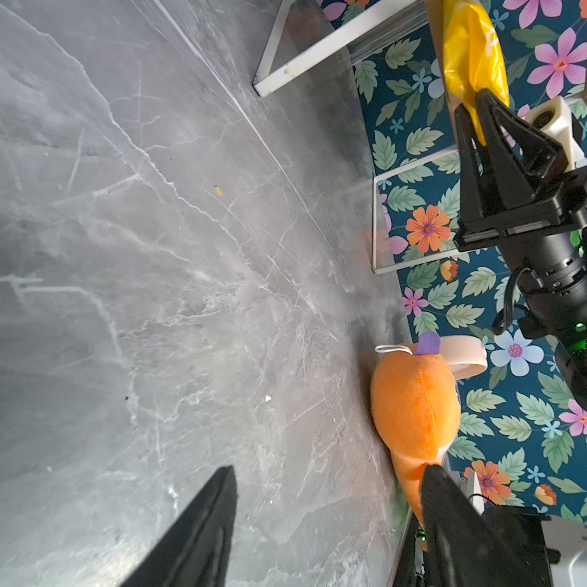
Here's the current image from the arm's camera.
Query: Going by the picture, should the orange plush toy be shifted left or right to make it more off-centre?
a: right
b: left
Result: a: right
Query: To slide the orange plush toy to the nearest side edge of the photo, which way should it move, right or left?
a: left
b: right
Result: b: right
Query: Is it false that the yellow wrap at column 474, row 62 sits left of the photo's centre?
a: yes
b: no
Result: a: yes
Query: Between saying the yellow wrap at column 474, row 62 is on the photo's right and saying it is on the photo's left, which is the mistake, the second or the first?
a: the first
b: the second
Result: b: the second
